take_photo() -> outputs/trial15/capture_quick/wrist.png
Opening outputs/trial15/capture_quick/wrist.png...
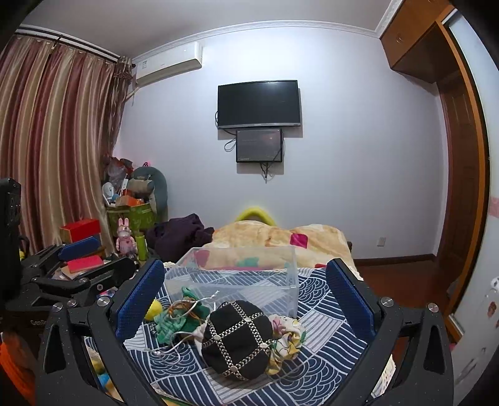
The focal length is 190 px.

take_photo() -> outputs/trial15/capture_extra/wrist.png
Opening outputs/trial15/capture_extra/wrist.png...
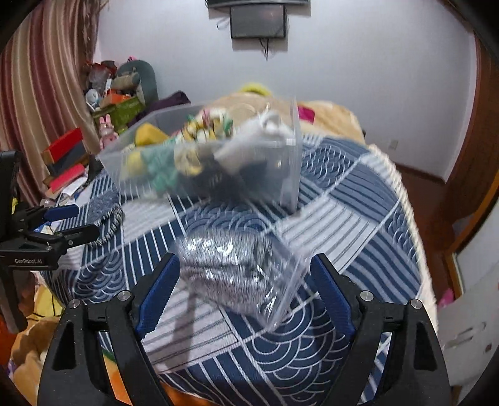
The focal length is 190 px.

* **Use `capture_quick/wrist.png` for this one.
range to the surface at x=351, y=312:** 0.08 metres
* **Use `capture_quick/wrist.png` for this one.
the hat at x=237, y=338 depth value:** 0.20 metres
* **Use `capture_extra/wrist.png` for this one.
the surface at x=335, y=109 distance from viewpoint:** 0.67 metres
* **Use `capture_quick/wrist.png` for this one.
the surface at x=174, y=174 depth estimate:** 1.85 metres
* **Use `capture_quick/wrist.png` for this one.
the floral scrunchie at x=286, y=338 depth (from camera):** 0.18 metres
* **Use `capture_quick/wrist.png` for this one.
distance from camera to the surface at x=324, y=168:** 1.54 metres
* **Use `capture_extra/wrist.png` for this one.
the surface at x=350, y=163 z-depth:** 0.21 metres
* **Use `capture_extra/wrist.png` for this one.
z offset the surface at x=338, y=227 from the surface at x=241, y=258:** 0.04 metres
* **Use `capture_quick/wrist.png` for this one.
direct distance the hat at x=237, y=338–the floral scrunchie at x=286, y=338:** 0.06 metres
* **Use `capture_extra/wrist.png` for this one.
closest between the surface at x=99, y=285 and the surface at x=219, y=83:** the surface at x=99, y=285
